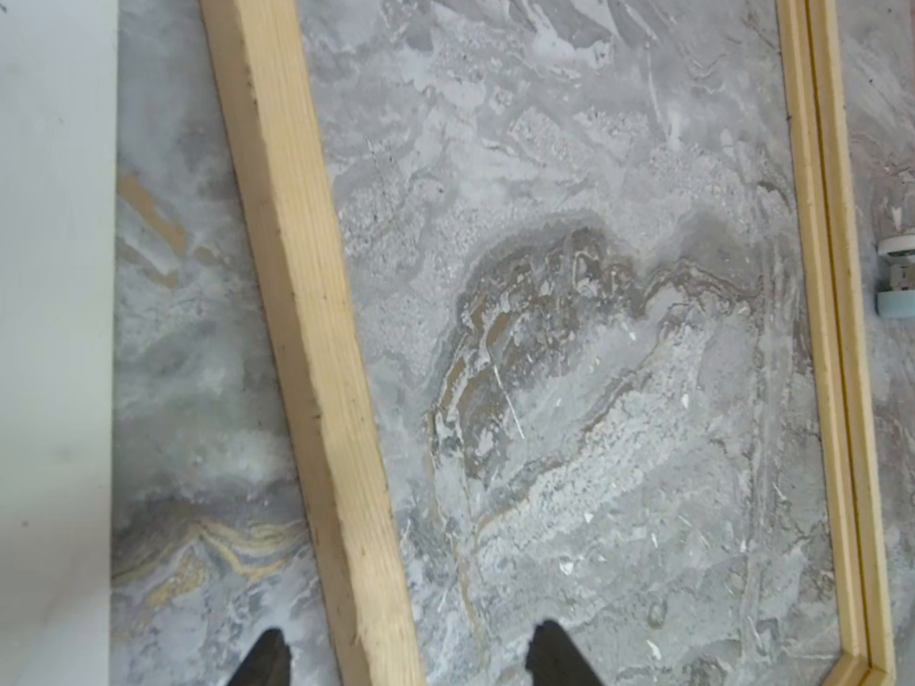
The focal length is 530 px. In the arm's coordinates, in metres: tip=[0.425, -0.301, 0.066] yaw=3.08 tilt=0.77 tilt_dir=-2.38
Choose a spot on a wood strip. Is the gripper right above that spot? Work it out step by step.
Wood strip: at (41, 13)
Where the gripper would land: (294, 577)
Offset right in the image ≈ -0.057 m
Offset up in the image ≈ 0.117 m
Image right, in the arm's axes = (cos(yaw), sin(yaw)) = (cos(3.08), sin(3.08)) = (-0.998, 0.062)
Image up, in the arm's axes = (-sin(yaw), cos(yaw)) = (-0.062, -0.998)
Move = offset right × image right + offset up × image up = -0.057 × (-0.998, 0.062) + 0.117 × (-0.062, -0.998) = (0.050, -0.120) m
Goal = tip + move = (0.425, -0.301) + (0.050, -0.120) = (0.475, -0.421) m
Length of the move = √(0.050² + (-0.120)²) = 0.130 m
Lined up (within 0.02 m)? 0.130 ≥ 0.02, so no
